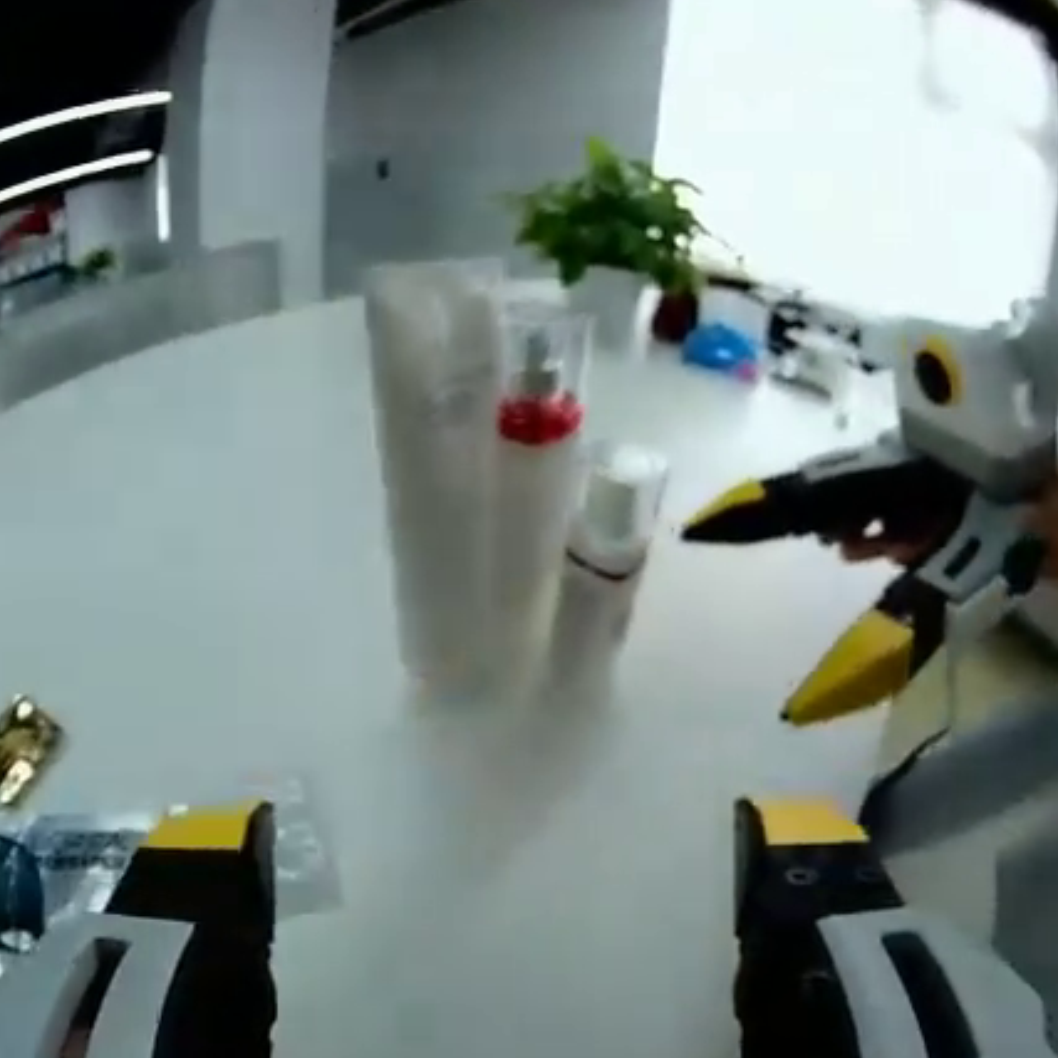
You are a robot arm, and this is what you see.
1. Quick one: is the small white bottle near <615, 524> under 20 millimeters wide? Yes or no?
no
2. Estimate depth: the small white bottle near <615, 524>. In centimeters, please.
It's 18.6 centimeters away.
